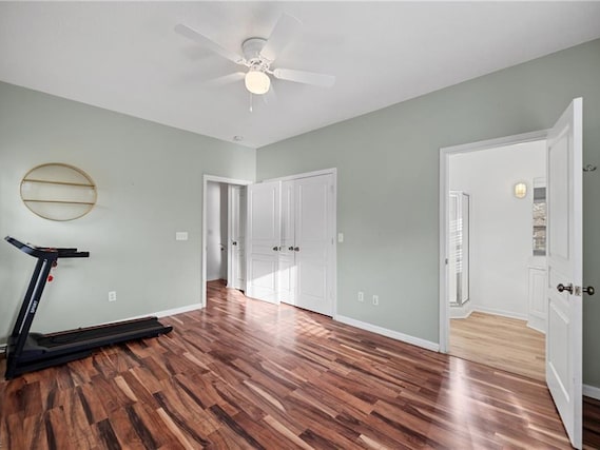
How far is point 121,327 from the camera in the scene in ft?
10.8

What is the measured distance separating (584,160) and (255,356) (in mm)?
3258

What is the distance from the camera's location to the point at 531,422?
182cm

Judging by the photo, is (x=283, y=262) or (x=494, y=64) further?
(x=283, y=262)

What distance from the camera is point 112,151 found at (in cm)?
349

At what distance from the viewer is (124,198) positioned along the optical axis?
358 centimetres

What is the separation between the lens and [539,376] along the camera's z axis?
7.74 feet

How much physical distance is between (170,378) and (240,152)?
11.9 ft

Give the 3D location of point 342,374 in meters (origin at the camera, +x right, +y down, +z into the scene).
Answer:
(0.37, 1.31, 2.40)

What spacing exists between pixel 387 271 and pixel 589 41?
8.47 ft

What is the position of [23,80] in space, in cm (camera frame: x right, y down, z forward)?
(-276, -144, 277)

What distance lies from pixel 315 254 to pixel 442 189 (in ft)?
6.44

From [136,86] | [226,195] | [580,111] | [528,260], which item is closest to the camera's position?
[580,111]

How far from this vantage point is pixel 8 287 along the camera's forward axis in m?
2.84

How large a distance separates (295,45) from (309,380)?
2744 millimetres

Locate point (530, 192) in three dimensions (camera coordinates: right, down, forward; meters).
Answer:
(3.24, -0.46, 3.82)

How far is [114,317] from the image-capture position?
350 centimetres

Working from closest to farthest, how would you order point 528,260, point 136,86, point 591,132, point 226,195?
point 591,132
point 136,86
point 528,260
point 226,195

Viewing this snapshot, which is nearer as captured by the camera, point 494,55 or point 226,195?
point 494,55

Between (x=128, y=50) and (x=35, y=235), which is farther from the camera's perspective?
(x=35, y=235)

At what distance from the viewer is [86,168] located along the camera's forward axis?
330 centimetres

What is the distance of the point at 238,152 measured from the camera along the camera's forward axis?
15.9 feet

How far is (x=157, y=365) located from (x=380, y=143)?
11.0 ft
